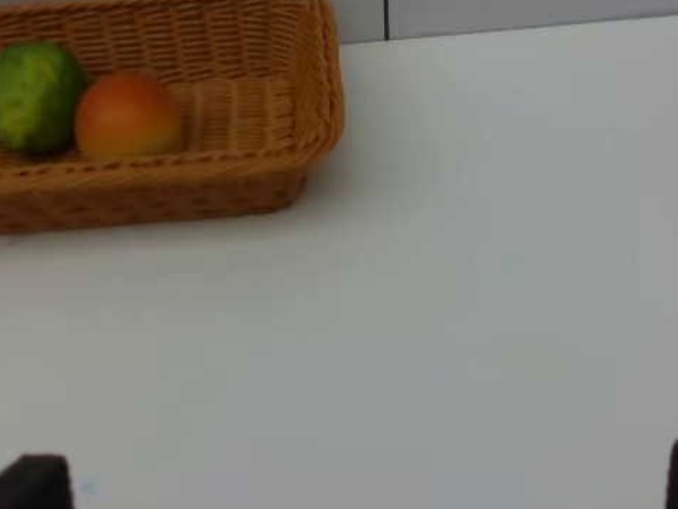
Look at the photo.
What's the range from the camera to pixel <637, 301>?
17.8 in
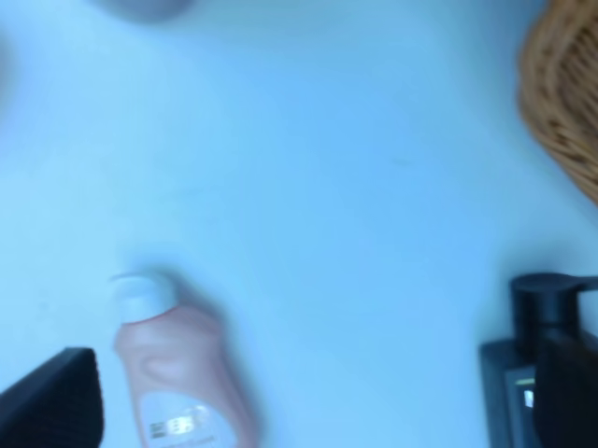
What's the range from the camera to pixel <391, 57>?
11.0 in
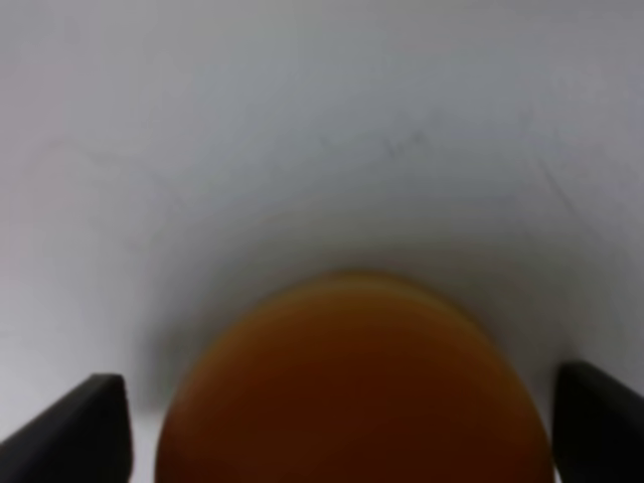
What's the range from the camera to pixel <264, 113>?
4.5 in
